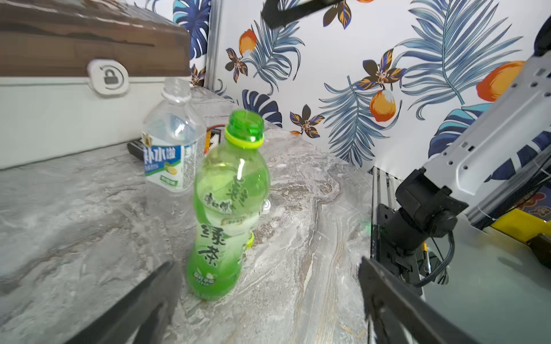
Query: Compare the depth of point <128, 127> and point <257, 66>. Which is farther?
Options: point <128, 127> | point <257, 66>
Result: point <257, 66>
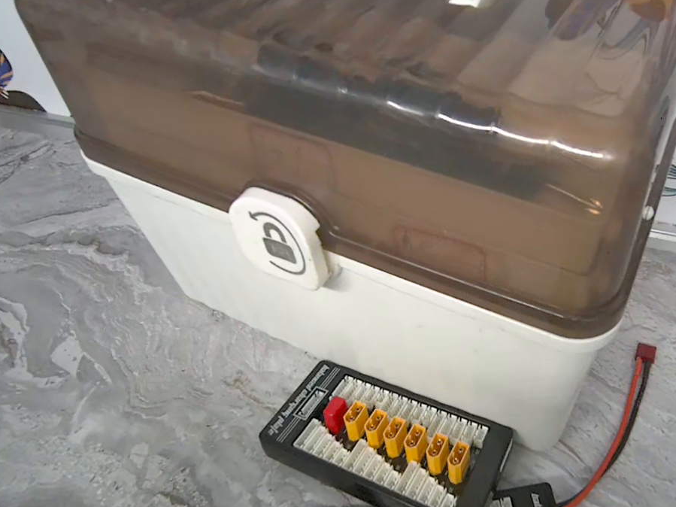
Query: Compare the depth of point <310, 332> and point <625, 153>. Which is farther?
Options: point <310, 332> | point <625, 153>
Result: point <310, 332>
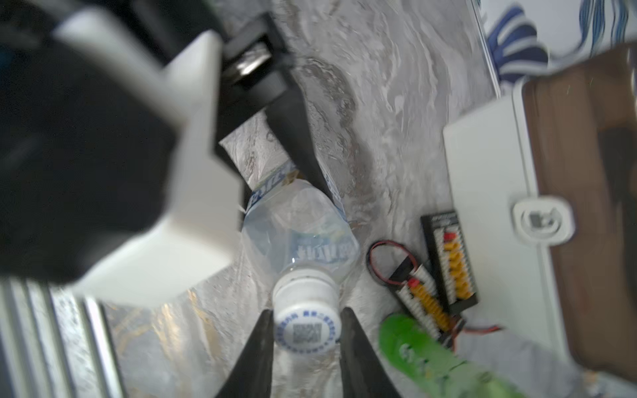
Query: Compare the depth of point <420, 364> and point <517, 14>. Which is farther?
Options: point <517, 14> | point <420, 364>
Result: point <517, 14>
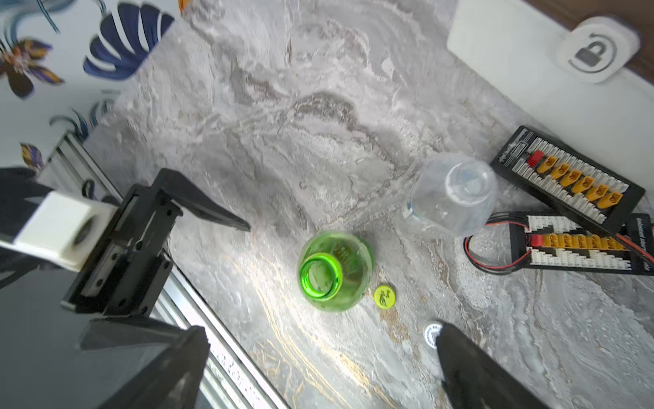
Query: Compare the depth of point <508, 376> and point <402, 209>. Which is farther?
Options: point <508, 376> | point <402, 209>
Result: point <402, 209>
